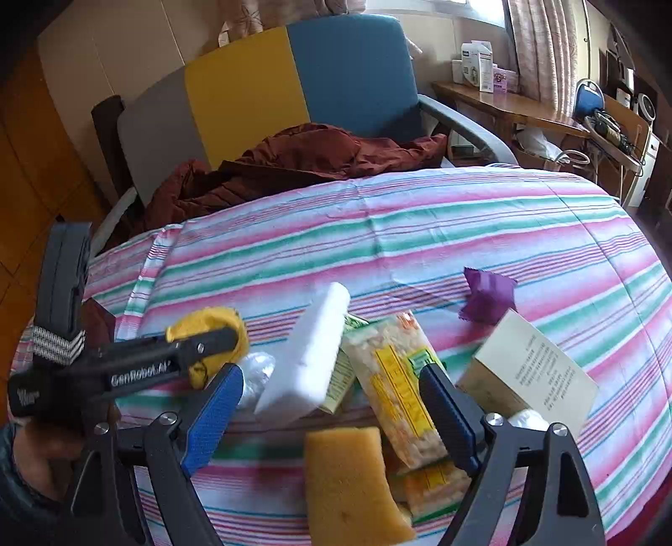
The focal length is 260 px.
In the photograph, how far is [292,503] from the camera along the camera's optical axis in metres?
0.138

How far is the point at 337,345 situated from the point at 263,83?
0.860 meters

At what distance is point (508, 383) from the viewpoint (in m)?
0.119

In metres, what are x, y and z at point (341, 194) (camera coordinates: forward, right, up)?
(0.342, 0.015, 0.138)

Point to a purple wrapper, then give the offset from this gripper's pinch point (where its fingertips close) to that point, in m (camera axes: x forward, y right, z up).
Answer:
[487,298], offset (0.051, 0.125, 0.032)

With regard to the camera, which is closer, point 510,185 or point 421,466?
point 421,466

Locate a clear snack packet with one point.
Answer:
(399, 387)

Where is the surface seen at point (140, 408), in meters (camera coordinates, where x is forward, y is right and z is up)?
(0.197, -0.200, -0.122)

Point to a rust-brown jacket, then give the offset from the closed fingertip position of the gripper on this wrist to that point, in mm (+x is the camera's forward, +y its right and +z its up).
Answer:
[294, 164], offset (305, -67, 275)

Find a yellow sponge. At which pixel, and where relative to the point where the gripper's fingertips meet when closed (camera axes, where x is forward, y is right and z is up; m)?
(351, 483), offset (-0.023, 0.010, -0.061)

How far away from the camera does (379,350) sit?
0.155 meters

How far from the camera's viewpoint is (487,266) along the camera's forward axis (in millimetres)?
231

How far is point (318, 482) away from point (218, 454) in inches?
4.20

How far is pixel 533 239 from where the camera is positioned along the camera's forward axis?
0.783 ft

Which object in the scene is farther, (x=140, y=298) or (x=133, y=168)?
(x=133, y=168)

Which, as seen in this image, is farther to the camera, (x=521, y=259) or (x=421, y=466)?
(x=521, y=259)

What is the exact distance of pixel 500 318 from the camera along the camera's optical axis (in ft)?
0.569

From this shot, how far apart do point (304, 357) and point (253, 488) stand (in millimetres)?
122

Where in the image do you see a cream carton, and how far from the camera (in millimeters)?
(529,370), 119 millimeters

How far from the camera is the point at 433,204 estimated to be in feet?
0.980

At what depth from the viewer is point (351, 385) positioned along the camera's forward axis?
0.536 ft
